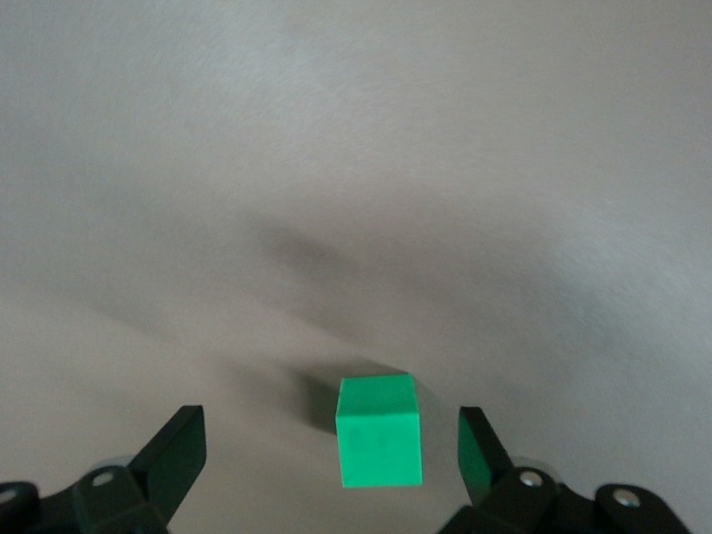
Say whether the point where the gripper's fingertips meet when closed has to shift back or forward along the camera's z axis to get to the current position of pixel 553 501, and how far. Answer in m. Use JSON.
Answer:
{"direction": "back", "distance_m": 0.066}

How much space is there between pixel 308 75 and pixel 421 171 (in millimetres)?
62

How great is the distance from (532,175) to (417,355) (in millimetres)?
94

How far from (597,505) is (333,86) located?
0.17 meters

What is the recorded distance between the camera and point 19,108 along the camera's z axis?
183mm

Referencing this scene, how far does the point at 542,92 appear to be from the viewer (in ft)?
0.58

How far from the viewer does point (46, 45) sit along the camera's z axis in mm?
178

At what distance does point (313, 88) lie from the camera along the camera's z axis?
0.18 m

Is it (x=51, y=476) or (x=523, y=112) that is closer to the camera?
(x=523, y=112)

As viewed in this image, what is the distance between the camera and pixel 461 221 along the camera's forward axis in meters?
0.19

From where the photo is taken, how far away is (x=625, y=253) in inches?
7.07

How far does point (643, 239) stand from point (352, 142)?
5.06 inches

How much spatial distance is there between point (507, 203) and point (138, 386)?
0.19 metres

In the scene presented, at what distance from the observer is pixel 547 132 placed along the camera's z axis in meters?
0.18

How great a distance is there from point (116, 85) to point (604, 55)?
201 mm

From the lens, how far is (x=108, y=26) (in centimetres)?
17.6

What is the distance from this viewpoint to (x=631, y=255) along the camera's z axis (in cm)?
18.0

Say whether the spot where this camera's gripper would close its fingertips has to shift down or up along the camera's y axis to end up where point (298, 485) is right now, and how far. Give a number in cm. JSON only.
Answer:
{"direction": "down", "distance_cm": 4.3}

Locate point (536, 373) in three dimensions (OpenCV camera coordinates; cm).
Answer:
(7.9, 4.5, 19.2)

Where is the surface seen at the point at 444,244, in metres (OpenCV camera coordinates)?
(0.038, -0.012, 0.192)

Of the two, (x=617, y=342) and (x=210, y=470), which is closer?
(x=617, y=342)

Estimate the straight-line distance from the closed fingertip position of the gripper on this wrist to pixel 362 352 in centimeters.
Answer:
4.5

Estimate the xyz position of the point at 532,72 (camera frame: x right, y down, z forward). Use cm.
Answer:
(7.1, -8.2, 17.7)

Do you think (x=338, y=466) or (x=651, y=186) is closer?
(x=651, y=186)

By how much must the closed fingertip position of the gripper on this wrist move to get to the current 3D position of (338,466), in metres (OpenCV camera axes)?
(0.000, 0.033, 0.045)
